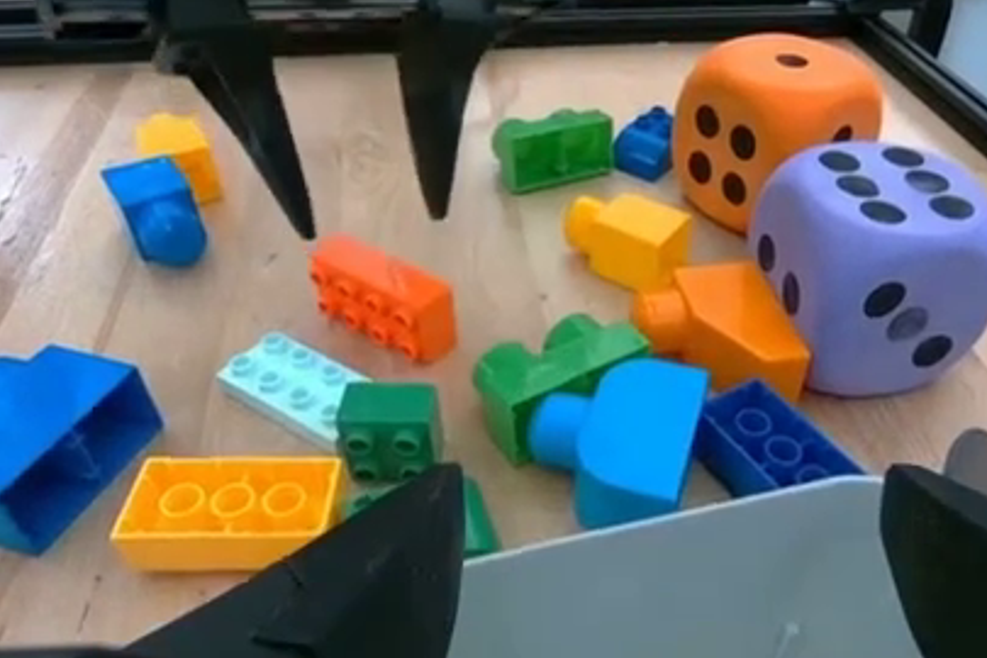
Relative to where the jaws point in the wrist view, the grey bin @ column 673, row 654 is 10 cm down.
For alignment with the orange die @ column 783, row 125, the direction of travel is right.
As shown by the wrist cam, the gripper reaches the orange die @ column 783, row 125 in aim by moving up.
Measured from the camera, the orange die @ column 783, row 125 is 36 cm away.
